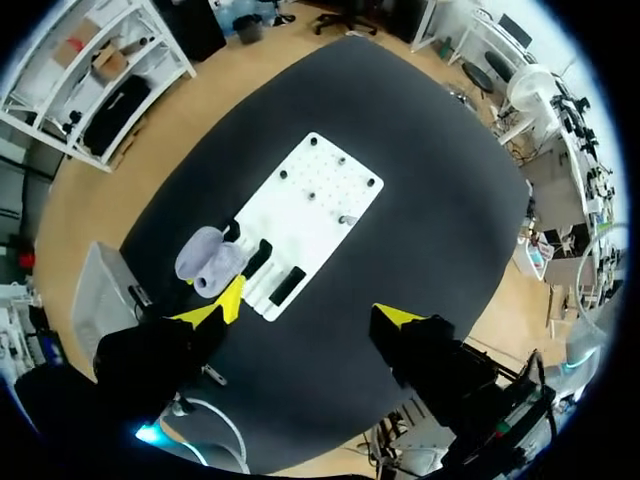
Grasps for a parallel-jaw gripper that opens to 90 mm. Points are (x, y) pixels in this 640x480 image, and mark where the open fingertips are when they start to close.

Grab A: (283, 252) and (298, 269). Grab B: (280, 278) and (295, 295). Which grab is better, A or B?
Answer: B

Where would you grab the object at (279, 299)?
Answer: [[278, 275], [299, 293]]

